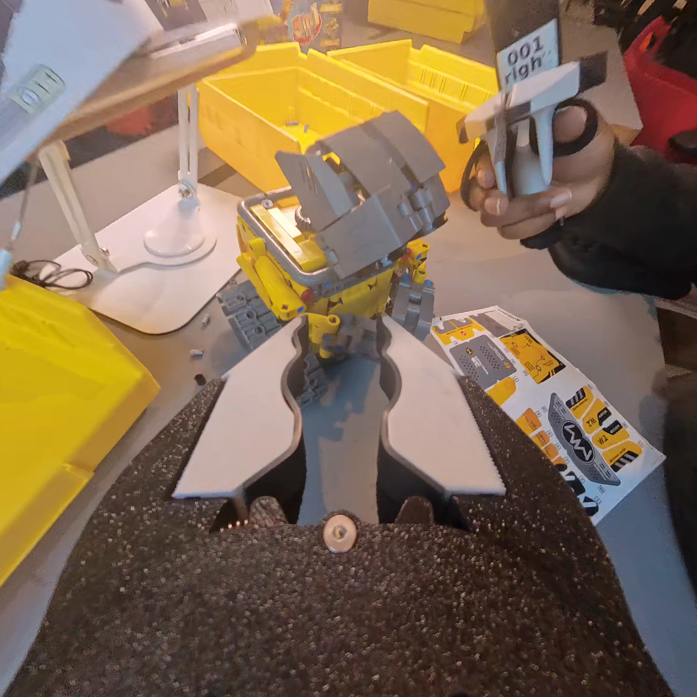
**is the surface at column 182, row 157 more distant from the lens than the surface at column 26, row 619
(Y/N)**
Y

**is the surface at column 241, row 89 more distant from the lens than the surface at column 428, row 402
(Y/N)**
Y

**is the surface at column 602, row 691 more distant from the lens than the surface at column 479, row 317
(Y/N)**
N

**Tell me the distance from the viewpoint to the surface at column 578, row 226.**
293 mm

